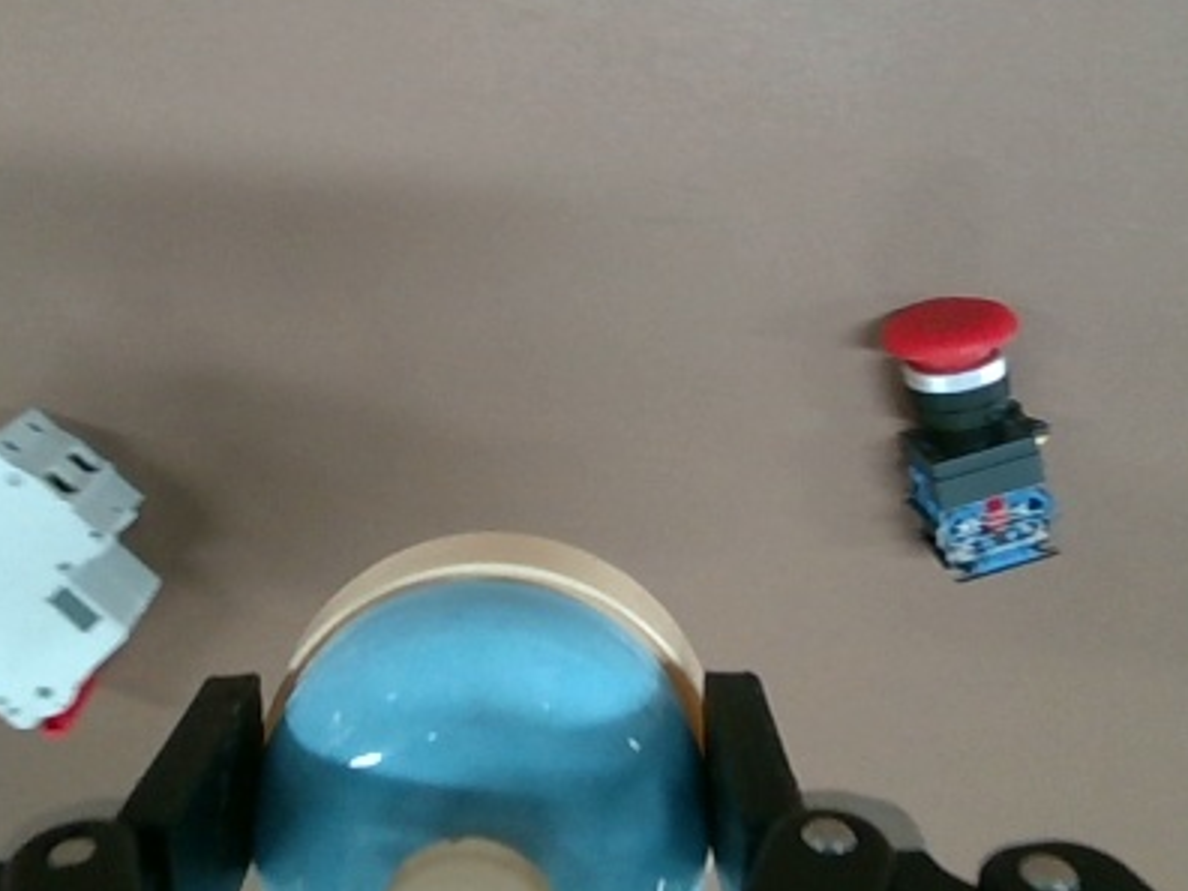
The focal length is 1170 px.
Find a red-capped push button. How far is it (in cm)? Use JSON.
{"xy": [946, 334], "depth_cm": 33.1}
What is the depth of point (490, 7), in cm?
33.0
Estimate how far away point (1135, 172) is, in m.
0.349
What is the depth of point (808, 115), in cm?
34.1
